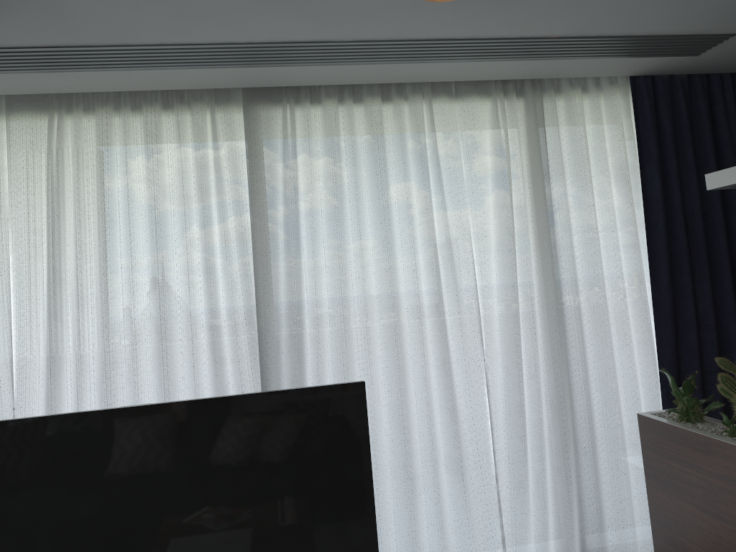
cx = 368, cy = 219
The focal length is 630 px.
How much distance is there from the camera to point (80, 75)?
2726mm

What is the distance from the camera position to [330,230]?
314 centimetres

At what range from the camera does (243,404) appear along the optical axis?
1709 millimetres

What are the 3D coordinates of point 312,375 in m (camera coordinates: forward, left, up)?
(3.07, 0.27, -0.75)

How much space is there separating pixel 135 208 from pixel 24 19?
1.09 m

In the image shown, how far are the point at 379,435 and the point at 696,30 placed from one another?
235cm

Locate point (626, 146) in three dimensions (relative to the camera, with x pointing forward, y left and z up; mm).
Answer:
(3465, -1410, 399)

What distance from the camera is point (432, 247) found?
3167 millimetres

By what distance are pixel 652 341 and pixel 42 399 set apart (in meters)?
2.99

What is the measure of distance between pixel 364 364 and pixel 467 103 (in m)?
1.44

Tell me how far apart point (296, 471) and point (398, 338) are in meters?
1.42

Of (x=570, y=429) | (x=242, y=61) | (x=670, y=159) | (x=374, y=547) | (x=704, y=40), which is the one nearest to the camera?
(x=374, y=547)

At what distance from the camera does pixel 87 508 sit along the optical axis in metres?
1.62

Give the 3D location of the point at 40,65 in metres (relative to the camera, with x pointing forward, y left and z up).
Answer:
(2.56, 1.32, 0.62)

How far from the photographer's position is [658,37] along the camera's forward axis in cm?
284

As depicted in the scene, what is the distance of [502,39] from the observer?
2705 millimetres

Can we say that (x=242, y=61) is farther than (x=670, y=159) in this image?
No

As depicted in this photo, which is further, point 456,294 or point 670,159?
point 670,159

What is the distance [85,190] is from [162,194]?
36 centimetres

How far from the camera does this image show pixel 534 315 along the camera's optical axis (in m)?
3.24

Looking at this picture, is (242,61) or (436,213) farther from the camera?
(436,213)

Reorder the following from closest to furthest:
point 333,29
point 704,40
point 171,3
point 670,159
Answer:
point 171,3
point 333,29
point 704,40
point 670,159

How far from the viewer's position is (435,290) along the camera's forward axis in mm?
3151
